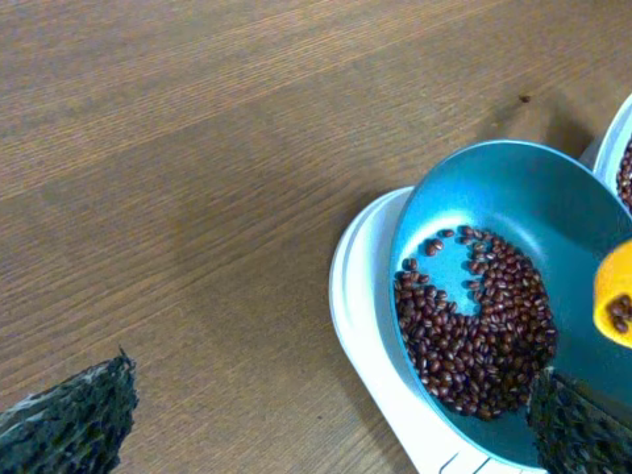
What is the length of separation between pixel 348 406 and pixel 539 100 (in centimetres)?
32.0

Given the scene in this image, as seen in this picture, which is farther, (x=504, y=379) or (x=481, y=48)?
(x=481, y=48)

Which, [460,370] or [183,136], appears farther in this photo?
[183,136]

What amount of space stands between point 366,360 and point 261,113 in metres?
0.19

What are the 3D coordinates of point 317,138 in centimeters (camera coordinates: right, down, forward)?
(0.2, -7.3, 32.1)

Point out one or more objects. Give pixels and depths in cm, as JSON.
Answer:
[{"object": "bowl", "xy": [537, 212], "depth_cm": 27.2}]

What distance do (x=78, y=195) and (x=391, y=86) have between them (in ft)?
0.80

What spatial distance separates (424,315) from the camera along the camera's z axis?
0.26 m

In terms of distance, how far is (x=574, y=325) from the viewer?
0.27 metres

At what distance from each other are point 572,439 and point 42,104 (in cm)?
32.8

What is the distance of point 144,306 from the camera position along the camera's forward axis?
0.866 feet

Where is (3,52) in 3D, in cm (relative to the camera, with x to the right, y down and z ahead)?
(-20.2, -12.0, 28.7)

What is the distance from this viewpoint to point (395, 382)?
26.6 centimetres

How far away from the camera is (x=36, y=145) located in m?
0.28

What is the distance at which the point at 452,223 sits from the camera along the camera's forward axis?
28.0 centimetres

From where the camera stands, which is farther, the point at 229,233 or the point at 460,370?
the point at 229,233

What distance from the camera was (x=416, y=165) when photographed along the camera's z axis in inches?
13.17

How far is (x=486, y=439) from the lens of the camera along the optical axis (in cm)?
21.4
